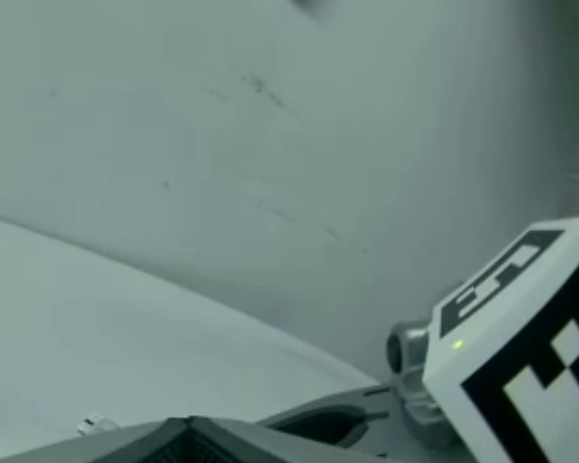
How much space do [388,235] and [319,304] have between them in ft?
0.735

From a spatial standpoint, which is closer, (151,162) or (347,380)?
(151,162)

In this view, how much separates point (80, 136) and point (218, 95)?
19.4 cm

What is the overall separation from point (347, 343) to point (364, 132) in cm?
49.2

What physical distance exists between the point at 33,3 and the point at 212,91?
25.4 cm

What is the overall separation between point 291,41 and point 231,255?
0.347 metres

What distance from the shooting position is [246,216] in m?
0.513

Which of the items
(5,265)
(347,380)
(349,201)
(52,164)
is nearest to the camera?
(5,265)

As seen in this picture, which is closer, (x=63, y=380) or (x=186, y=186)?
(x=63, y=380)

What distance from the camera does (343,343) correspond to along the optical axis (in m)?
0.787

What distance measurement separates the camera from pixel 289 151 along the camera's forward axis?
527mm

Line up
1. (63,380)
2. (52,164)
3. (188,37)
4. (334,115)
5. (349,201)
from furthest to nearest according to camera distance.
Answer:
(349,201)
(334,115)
(188,37)
(52,164)
(63,380)

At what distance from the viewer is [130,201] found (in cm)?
39.6

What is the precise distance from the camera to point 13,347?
0.158 metres

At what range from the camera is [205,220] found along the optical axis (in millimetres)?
472

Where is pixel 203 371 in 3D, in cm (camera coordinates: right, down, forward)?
(-7.8, 13.5, 28.5)

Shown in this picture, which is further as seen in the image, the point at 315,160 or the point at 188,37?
the point at 315,160

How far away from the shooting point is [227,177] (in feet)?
1.553

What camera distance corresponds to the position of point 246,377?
321mm

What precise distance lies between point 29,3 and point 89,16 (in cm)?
7.5

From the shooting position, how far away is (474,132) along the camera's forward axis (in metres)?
0.863

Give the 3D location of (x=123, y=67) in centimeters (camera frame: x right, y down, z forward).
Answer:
(-19.4, -21.0, 34.7)

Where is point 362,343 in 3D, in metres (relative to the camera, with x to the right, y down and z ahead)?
(0.199, 0.288, 0.839)
